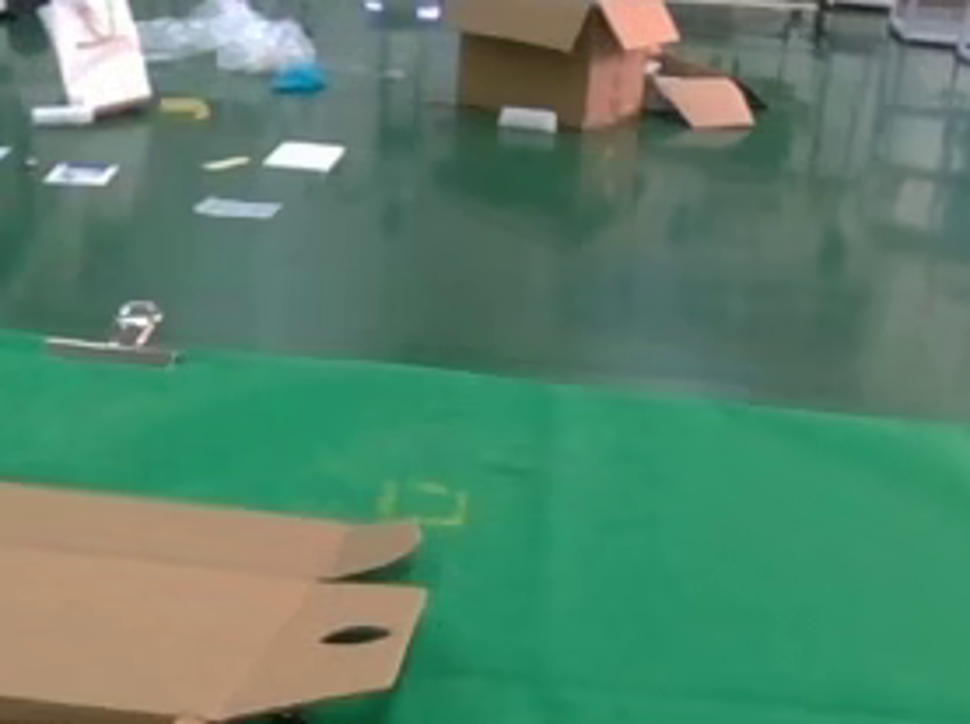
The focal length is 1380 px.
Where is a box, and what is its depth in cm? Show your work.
Position in the image: (565, 54)
Endpoints: (459, 49), (644, 65)
Size in pixels = √((644 − 459)² + (65 − 49)²) = 186 px
Actual size ≈ 56.8 cm
Depth = focal length × actual size ÷ size in pixels = 1380 × 56.8 ÷ 186 = 421.4 cm
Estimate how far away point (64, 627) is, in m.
0.462
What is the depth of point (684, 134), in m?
4.228
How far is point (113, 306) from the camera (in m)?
2.815
